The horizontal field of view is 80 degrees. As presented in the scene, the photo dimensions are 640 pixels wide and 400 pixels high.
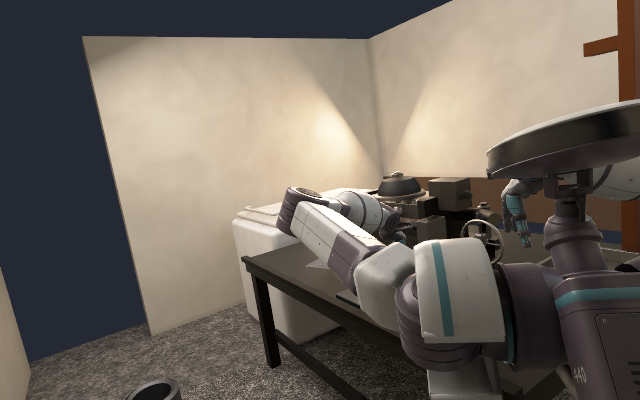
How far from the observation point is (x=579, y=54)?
2533 millimetres

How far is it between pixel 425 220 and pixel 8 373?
101.20 inches

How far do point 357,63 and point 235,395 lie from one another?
10.844 feet

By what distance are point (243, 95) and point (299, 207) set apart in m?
2.775

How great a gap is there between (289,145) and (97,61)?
1.681 metres

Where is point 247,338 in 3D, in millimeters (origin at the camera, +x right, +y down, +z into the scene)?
(-542, 1036, 2878)

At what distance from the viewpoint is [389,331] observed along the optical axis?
4.127 feet

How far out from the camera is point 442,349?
1.744 feet

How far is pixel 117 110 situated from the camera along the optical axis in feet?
9.562

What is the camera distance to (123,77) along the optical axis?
2.923 meters

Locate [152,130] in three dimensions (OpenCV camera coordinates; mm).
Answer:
(-1329, -552, 3054)

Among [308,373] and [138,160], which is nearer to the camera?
[308,373]

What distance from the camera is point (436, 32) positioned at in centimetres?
341.2

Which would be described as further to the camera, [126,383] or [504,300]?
[126,383]

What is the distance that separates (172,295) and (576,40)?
3.519m

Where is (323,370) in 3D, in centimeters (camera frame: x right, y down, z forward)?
(1.8, 86.8, 195.9)

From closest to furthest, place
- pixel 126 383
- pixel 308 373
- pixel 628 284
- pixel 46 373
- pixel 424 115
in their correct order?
pixel 628 284, pixel 308 373, pixel 126 383, pixel 46 373, pixel 424 115

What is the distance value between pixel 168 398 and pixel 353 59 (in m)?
3.445

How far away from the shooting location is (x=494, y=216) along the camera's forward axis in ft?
5.145

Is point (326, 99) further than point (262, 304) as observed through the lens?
Yes

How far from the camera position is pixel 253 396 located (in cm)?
219.9

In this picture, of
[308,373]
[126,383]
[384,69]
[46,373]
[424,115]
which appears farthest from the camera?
[384,69]

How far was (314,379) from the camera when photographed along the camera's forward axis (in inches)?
89.45
